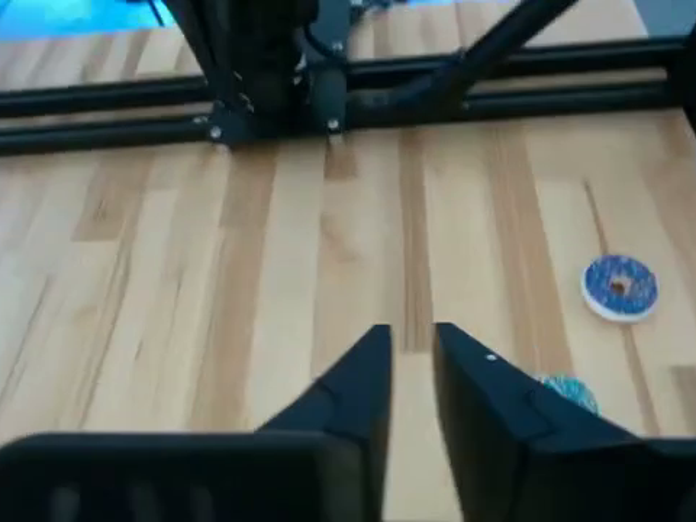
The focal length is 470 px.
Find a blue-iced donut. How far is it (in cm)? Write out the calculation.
Location: (619, 280)
Endpoints: (583, 288), (657, 288)
Size in pixels = 657 - 583 = 74 px
Actual size ≈ 4.7 cm
Depth = focal length * actual size / size in pixels = 470 * 4.7 / 74 = 29.9 cm
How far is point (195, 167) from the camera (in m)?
0.431
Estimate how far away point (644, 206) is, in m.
0.364
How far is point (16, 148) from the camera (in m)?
0.459
